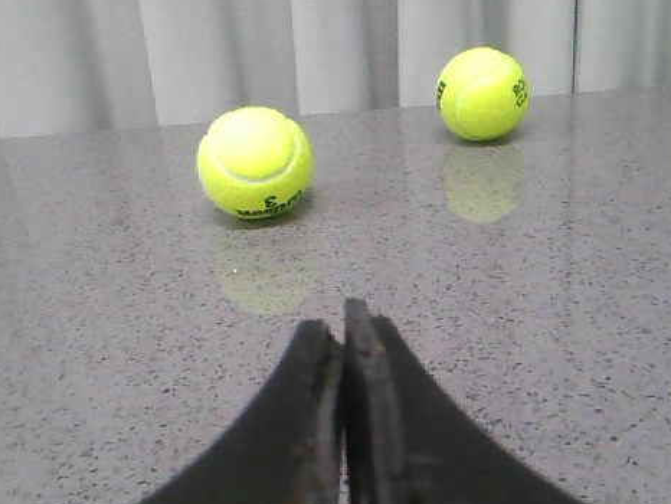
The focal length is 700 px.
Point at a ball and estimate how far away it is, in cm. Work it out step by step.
Position in the image: (255, 163)
Edge pixels: (196, 163), (313, 163)
Apparent size = 313 - 196 = 117 px
Actual size ≈ 6.8 cm
Distance from the camera = focal length * actual size / apparent size = 700 * 6.8 / 117 = 40.7 cm
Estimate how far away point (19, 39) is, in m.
0.65
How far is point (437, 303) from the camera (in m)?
0.32
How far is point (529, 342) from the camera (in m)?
0.28
